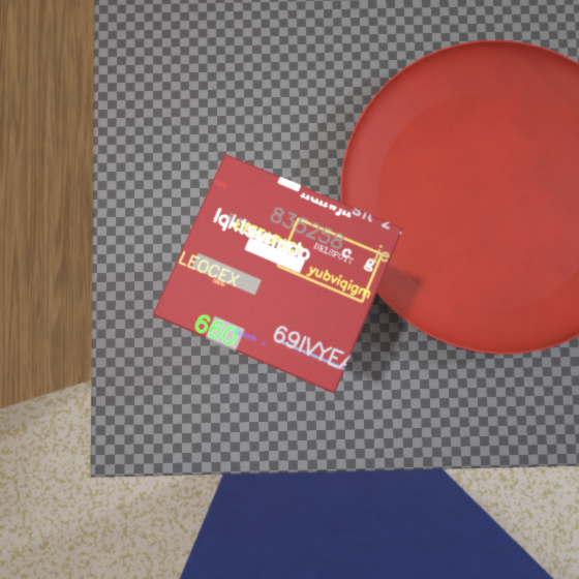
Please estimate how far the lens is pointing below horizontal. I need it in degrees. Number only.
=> 86
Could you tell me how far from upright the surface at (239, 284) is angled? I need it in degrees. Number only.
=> 90
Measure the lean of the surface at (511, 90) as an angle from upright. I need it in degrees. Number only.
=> 72
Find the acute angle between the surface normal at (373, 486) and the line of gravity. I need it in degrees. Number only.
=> 90
